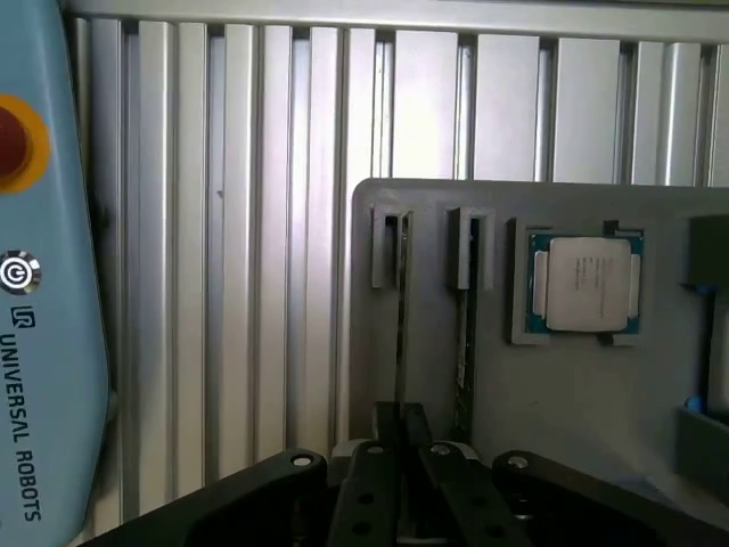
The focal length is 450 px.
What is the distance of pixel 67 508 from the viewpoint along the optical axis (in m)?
0.187

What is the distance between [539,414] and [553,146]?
0.130 m

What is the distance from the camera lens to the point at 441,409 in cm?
21.2

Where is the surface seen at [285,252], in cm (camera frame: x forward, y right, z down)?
(21.8, -3.8, -1.3)

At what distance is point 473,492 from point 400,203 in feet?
0.472

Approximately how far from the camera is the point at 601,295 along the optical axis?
0.652 ft

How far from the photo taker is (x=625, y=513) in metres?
0.080

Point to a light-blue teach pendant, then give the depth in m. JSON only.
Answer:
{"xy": [46, 341], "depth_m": 0.178}

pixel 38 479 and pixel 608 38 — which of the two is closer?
pixel 38 479

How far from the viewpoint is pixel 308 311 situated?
0.219m

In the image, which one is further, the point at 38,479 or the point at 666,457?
the point at 666,457

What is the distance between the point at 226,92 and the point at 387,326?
0.446 ft

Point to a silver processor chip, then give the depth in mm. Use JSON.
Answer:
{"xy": [587, 285], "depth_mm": 198}

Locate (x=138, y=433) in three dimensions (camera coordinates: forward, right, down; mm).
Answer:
(219, -111, 76)

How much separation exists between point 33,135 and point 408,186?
0.153 meters

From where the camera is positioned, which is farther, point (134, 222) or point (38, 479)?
point (134, 222)

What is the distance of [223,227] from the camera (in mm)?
218

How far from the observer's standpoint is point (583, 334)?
213 millimetres

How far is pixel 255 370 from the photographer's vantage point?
220 mm

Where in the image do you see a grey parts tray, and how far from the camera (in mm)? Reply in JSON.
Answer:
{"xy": [570, 386], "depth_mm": 214}
